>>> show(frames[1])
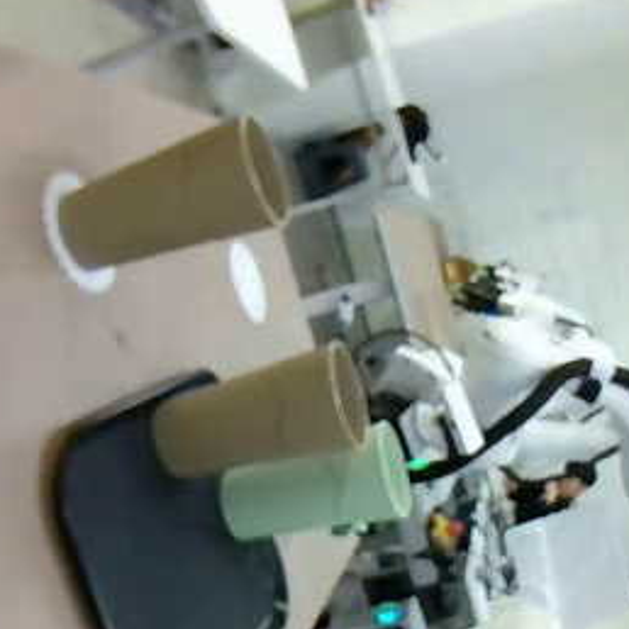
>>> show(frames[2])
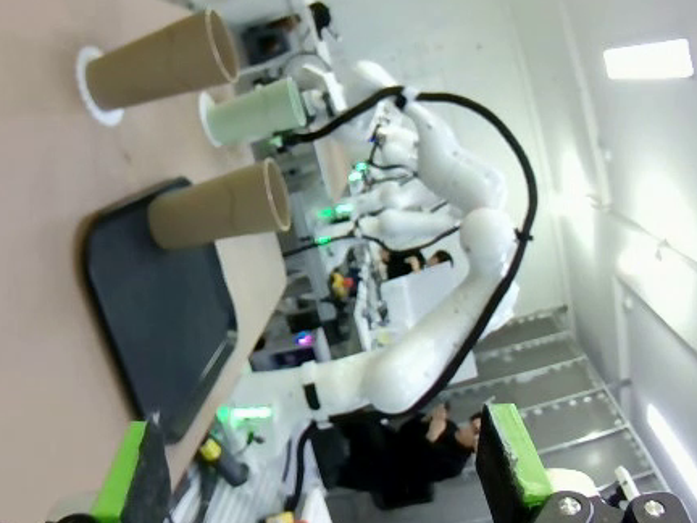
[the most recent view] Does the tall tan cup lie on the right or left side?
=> Left
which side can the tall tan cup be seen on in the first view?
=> Left
